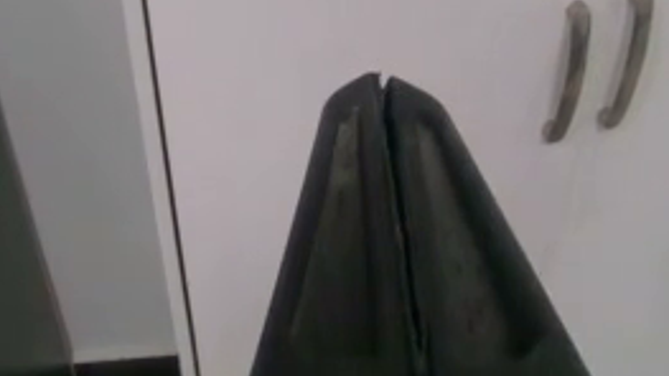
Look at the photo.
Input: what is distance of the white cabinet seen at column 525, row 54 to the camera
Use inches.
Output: 18.7 in
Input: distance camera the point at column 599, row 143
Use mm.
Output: 536 mm
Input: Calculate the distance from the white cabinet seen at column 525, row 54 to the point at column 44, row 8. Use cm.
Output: 44.2 cm
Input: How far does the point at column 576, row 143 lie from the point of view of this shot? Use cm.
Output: 53.1 cm
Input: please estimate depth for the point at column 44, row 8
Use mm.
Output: 710 mm
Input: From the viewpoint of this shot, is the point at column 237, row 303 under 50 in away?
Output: yes
